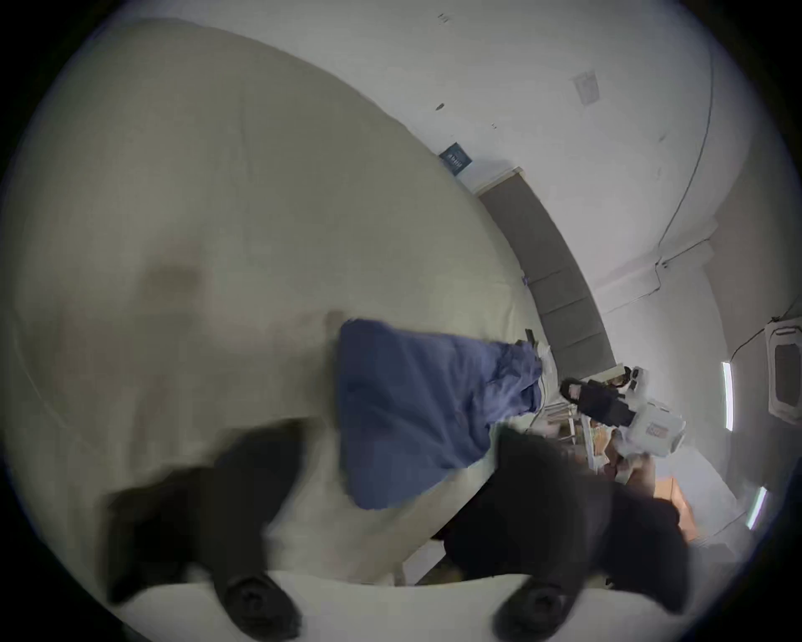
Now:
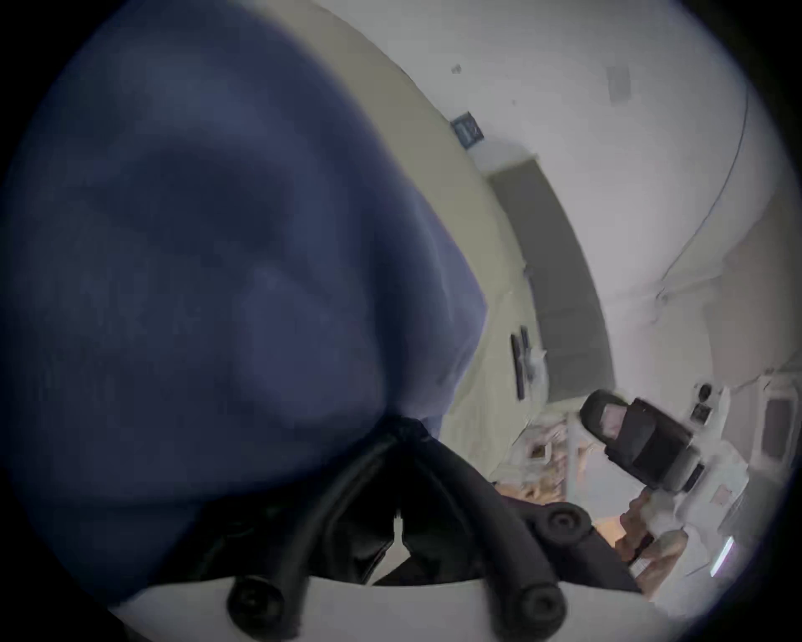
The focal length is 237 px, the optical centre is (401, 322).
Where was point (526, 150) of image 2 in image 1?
[510, 164]
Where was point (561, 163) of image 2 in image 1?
[542, 166]
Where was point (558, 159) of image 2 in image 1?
[539, 163]
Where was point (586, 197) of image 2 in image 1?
[571, 190]
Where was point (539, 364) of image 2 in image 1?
[546, 357]
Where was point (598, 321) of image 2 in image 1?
[591, 311]
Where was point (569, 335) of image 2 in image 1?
[569, 328]
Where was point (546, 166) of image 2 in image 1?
[528, 177]
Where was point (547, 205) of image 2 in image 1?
[535, 214]
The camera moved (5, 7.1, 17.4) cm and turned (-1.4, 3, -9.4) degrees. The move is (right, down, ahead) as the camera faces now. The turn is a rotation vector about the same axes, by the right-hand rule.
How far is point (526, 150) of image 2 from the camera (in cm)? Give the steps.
Match in image 1: (510, 164)
Lens distortion: too large to triangulate
Estimated depth ≈ 93.1 cm
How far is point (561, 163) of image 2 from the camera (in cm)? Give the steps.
Match in image 1: (542, 166)
Lens distortion: too large to triangulate
Estimated depth ≈ 97.3 cm
